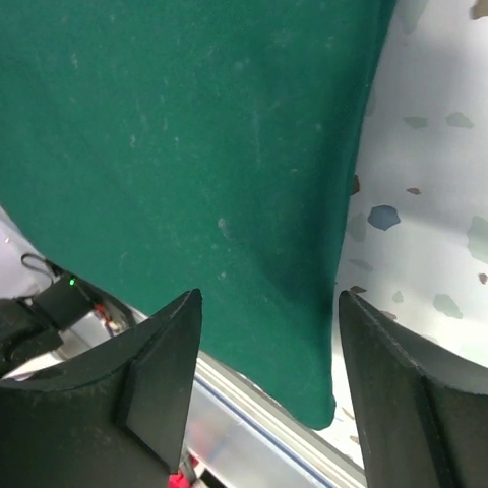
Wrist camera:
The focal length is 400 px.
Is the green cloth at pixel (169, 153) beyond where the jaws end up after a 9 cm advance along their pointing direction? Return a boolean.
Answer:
False
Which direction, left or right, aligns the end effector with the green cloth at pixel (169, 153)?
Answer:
Left
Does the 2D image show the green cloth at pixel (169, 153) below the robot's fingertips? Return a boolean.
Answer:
False
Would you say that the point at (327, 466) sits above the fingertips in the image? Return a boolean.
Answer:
False
